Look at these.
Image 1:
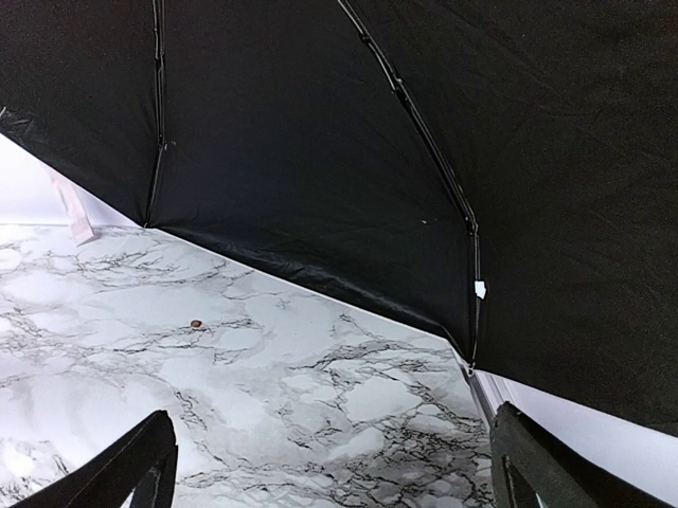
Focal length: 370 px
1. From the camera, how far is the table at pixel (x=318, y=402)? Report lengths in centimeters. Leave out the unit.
24.7
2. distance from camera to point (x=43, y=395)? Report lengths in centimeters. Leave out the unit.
20.5
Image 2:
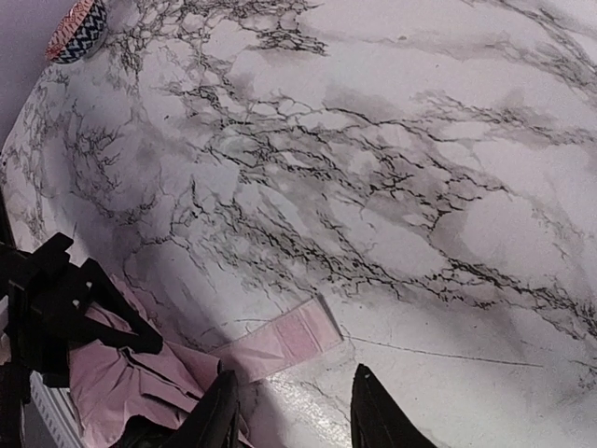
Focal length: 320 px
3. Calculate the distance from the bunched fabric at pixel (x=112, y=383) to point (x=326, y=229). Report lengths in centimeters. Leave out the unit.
15.6
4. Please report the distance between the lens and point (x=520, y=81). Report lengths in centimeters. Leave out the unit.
15.5
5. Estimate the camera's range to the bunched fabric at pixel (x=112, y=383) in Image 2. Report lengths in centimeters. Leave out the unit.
15.0
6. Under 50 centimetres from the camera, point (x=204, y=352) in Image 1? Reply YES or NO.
YES
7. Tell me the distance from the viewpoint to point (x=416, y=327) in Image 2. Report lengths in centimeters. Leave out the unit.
15.8
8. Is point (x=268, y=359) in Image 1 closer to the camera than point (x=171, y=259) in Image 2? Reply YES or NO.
NO
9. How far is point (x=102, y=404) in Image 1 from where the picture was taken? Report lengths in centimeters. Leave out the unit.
21.3
